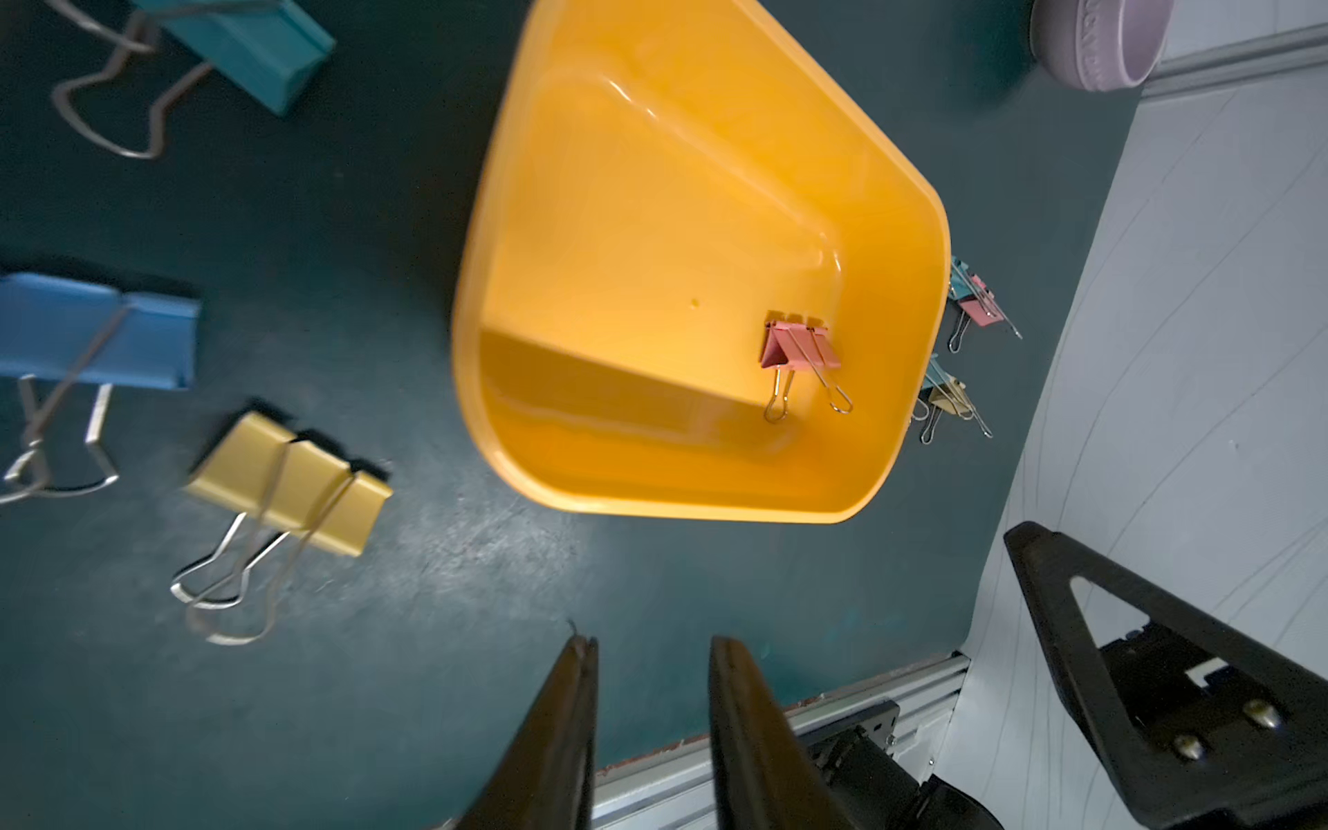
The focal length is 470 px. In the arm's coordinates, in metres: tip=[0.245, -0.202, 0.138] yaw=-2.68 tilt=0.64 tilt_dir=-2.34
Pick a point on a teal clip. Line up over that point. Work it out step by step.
Teal clip: pixel (244, 43)
Where the gripper would land: (485, 460)
Gap right in the picture ≈ -0.054 m
Gap up in the picture ≈ 0.127 m
Picture right, in the arm's axes = (cos(yaw), sin(yaw)) = (cos(-2.68), sin(-2.68)) = (-0.895, -0.445)
Picture up, in the arm's axes = (-sin(yaw), cos(yaw)) = (0.445, -0.895)
Move = gap right × picture right + gap up × picture up = -0.054 × (-0.895, -0.445) + 0.127 × (0.445, -0.895) = (0.105, -0.090) m
Goal = tip + move = (0.245, -0.202) + (0.105, -0.090) = (0.350, -0.292) m
Distance to move = √(0.105² + (-0.090)²) = 0.138 m
Lined up already (within 0.02 m)? 0.138 ≥ 0.02, so no
